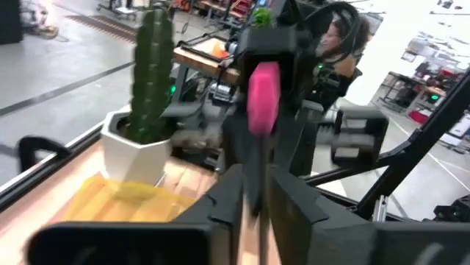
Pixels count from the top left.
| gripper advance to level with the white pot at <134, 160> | 283 millimetres |
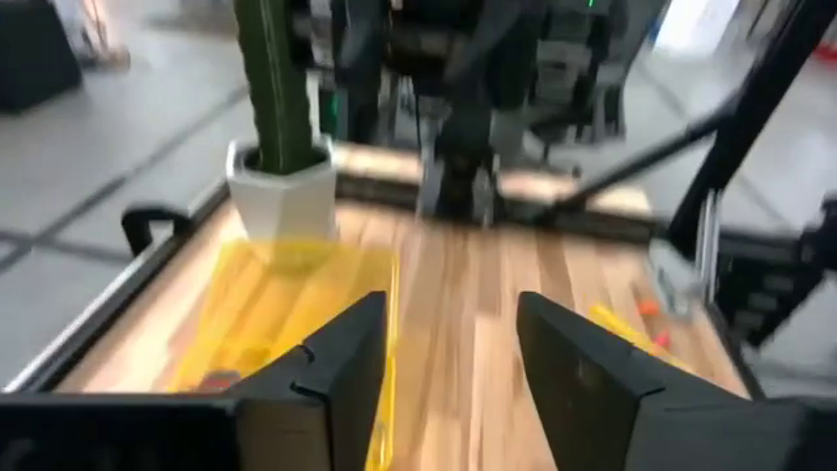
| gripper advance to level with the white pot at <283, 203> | 383 millimetres |
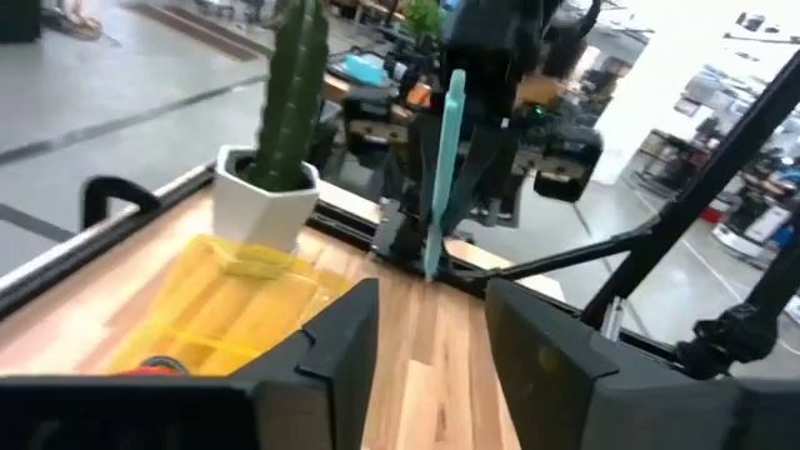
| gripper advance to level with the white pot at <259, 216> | 382 millimetres |
